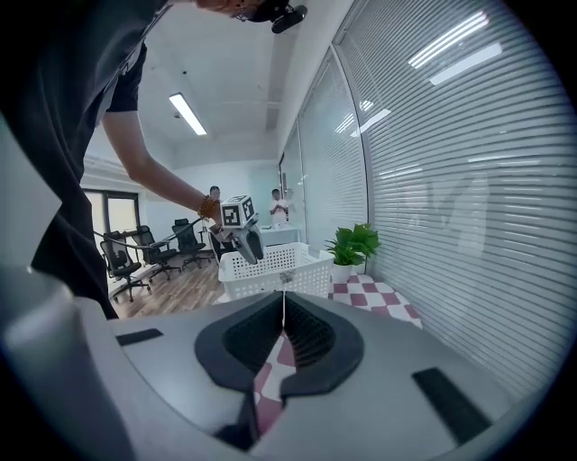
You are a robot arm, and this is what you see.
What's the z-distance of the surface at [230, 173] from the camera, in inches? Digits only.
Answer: 135.4
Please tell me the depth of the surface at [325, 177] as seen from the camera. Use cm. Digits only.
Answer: 113.5
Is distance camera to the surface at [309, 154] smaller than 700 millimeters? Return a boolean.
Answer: False
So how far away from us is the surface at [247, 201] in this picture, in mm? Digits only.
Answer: 349
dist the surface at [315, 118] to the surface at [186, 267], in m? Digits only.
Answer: 3.606
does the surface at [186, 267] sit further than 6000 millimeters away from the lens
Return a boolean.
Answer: False
